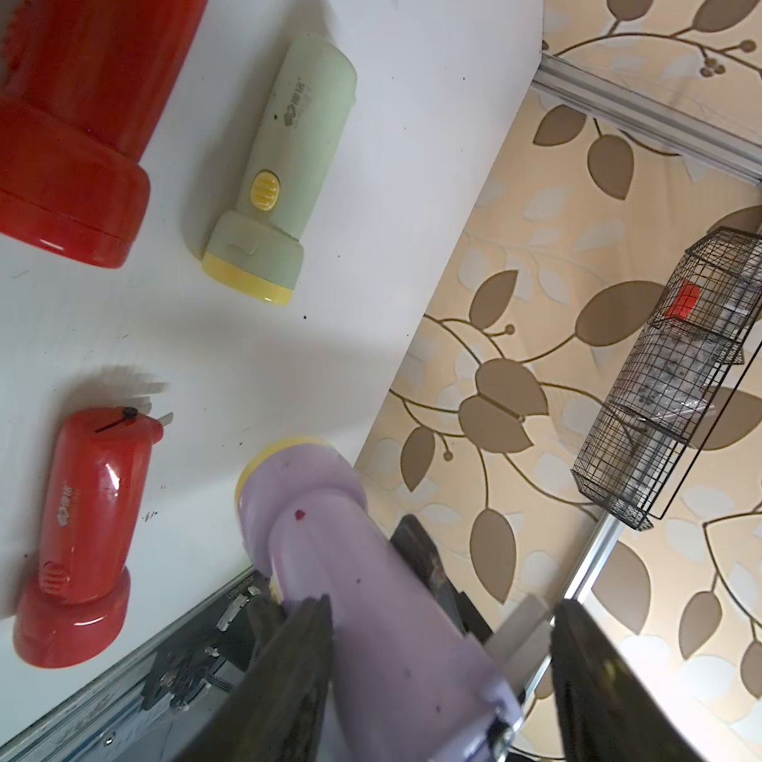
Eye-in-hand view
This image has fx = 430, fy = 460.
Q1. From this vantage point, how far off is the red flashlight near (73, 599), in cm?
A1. around 20.6 cm

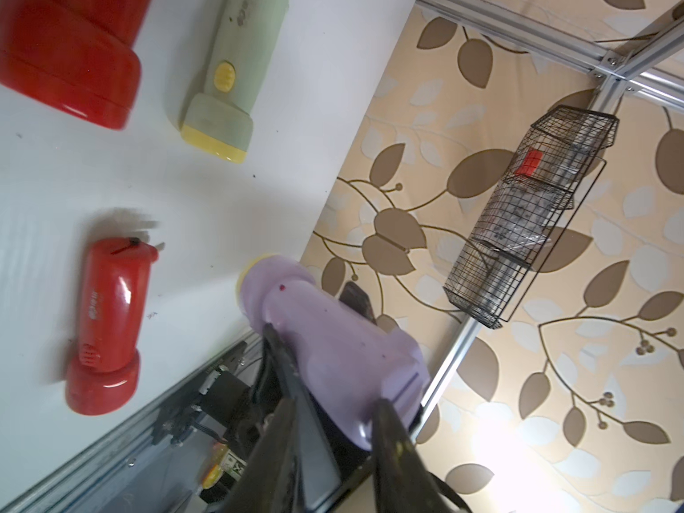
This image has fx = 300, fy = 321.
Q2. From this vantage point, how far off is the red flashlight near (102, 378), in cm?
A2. around 21.2 cm

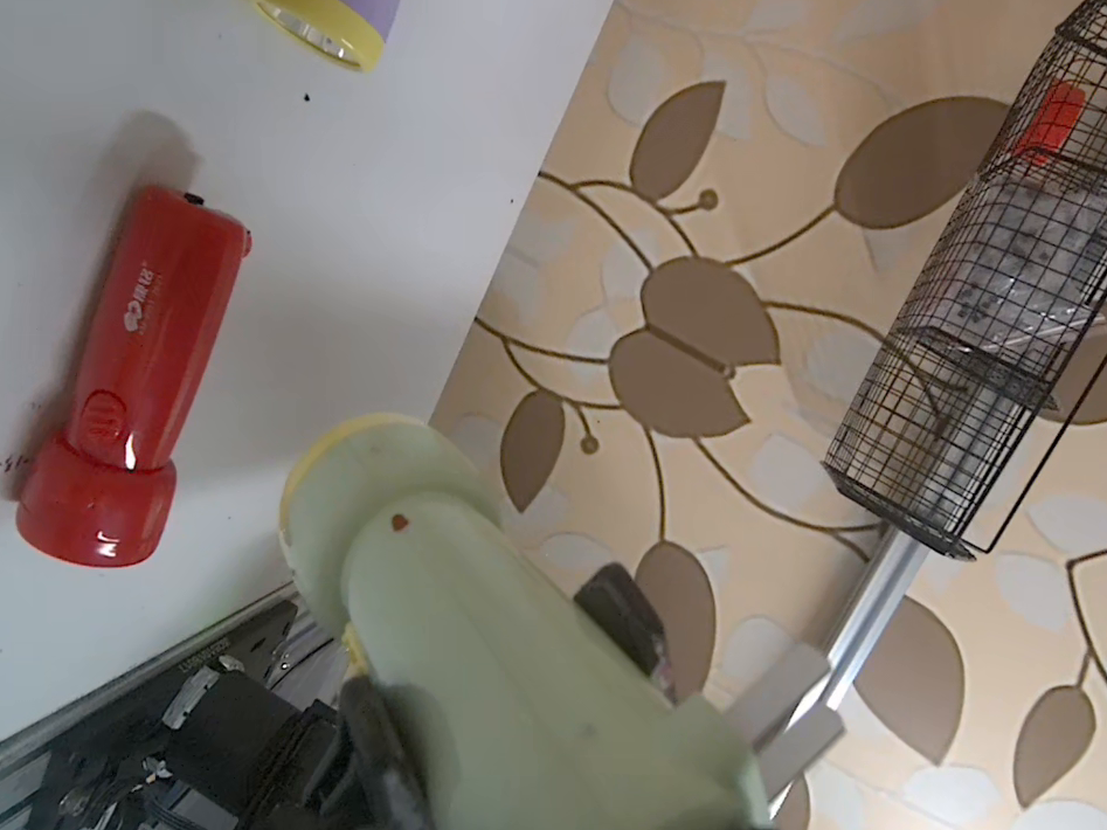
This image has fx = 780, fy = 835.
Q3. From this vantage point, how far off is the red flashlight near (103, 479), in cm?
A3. around 26.4 cm

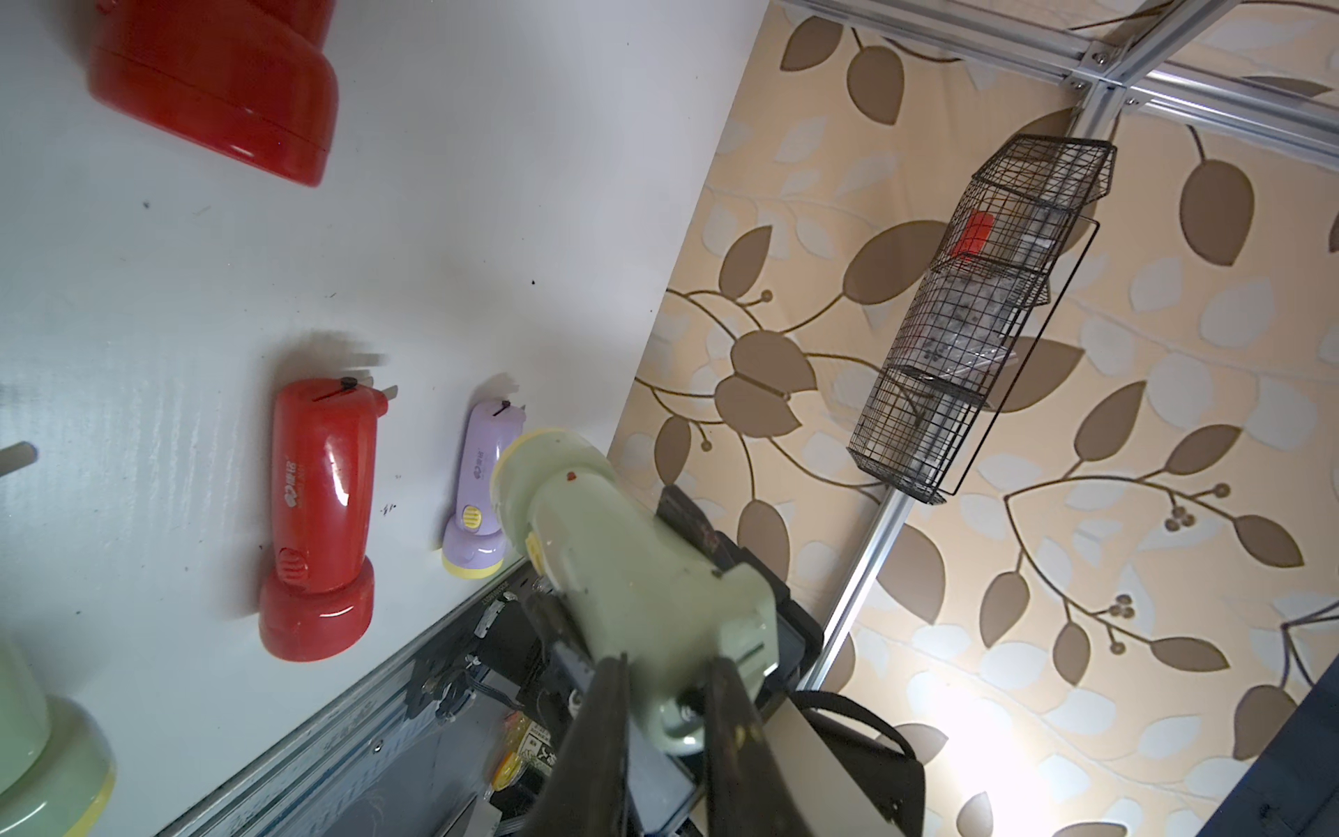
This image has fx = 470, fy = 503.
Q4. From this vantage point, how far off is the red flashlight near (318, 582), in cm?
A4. around 20.9 cm

